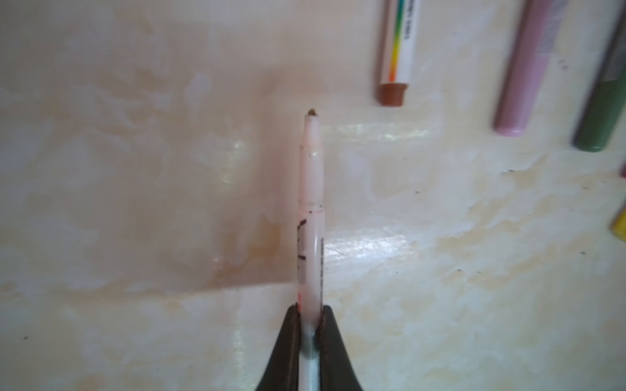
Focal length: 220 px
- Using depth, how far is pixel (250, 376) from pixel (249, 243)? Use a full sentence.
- Going straight from pixel (250, 376) to pixel (249, 243) covers 78 mm.
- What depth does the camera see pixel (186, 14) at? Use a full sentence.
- The distance from the camera to pixel (186, 14) comes out to 77 mm.
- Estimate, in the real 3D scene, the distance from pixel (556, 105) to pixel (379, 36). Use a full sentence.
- The direct distance between pixel (556, 105) and pixel (379, 36) works out to 98 mm.
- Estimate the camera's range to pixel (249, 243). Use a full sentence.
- Looking through the camera, pixel (249, 243) is about 102 mm away.
